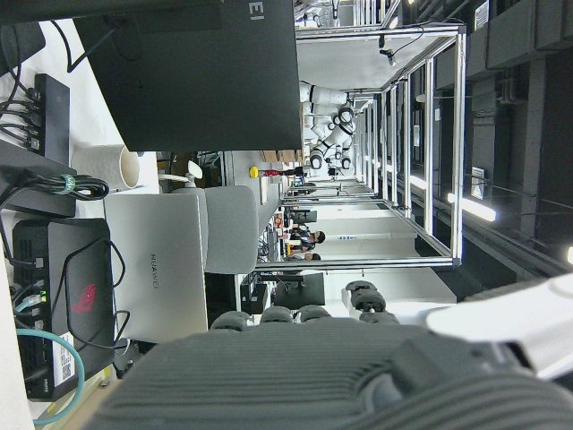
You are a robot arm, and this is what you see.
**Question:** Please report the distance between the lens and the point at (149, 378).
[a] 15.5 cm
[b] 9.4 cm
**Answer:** b

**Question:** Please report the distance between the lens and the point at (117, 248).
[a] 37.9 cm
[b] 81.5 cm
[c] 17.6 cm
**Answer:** b

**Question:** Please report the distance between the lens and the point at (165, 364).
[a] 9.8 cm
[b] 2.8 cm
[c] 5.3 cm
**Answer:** a

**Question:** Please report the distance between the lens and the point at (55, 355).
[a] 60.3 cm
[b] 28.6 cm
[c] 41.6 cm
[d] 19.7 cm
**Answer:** a

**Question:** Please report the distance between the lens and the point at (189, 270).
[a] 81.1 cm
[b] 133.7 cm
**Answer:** a

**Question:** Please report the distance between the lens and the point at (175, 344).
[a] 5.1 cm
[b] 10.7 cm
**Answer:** b

